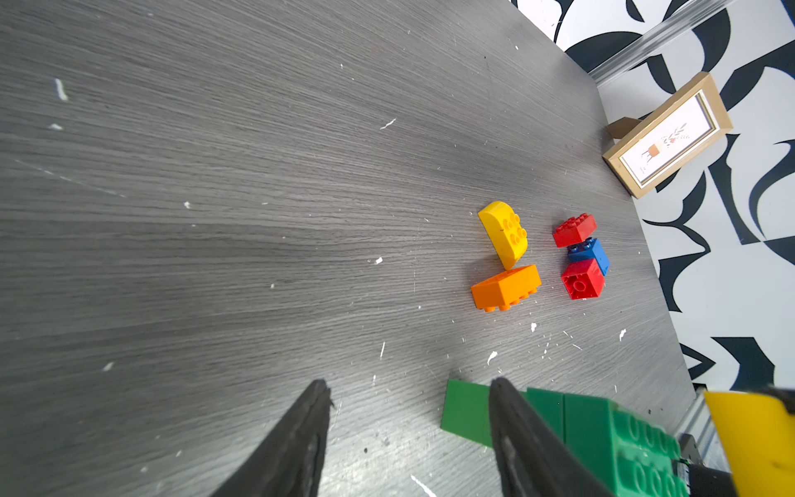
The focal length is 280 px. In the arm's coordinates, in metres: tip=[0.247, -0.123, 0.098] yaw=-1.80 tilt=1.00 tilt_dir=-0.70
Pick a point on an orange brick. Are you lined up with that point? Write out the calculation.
Orange brick: pixel (506, 288)
Spot straight below the gripper: (319, 381)
Gap right in the picture ≈ 0.138 m
Gap up in the picture ≈ 0.061 m
Picture right, in the arm's axes = (cos(yaw), sin(yaw)) = (cos(-1.80), sin(-1.80)) = (-0.227, -0.974)
Picture up, in the arm's axes = (-sin(yaw), cos(yaw)) = (0.974, -0.227)
Move = gap right * picture right + gap up * picture up = 0.138 * (-0.227, -0.974) + 0.061 * (0.974, -0.227) = (0.028, -0.148) m
New position = tip + move = (0.247, -0.123) + (0.028, -0.148) = (0.275, -0.271) m
Distance to move = sqrt(0.028^2 + (-0.148)^2) = 0.151 m
Lined up (within 0.02 m)? 0.151 >= 0.02, so no
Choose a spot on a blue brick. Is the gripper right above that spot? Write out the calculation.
Blue brick: pixel (586, 251)
Spot straight below the gripper: (319, 381)
Gap right in the picture ≈ 0.328 m
Gap up in the picture ≈ 0.132 m
Picture right, in the arm's axes = (cos(yaw), sin(yaw)) = (cos(-1.80), sin(-1.80)) = (-0.227, -0.974)
Picture up, in the arm's axes = (-sin(yaw), cos(yaw)) = (0.974, -0.227)
Move = gap right * picture right + gap up * picture up = 0.328 * (-0.227, -0.974) + 0.132 * (0.974, -0.227) = (0.054, -0.349) m
New position = tip + move = (0.247, -0.123) + (0.054, -0.349) = (0.301, -0.472) m
Distance to move = sqrt(0.054^2 + (-0.349)^2) = 0.353 m
Lined up (within 0.02 m)? 0.353 >= 0.02, so no
